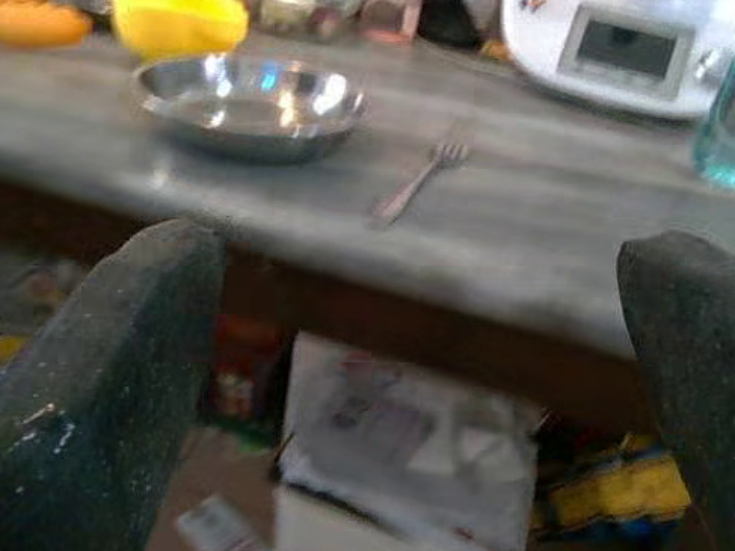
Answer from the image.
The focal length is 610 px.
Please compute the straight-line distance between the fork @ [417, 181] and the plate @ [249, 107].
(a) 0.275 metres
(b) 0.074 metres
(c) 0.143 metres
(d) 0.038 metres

(c)

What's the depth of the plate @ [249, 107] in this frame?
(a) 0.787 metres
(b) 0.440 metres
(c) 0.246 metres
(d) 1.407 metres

(b)

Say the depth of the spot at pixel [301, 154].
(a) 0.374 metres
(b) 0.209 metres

(a)

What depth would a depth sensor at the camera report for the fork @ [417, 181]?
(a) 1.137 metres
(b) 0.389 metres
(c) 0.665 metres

(b)

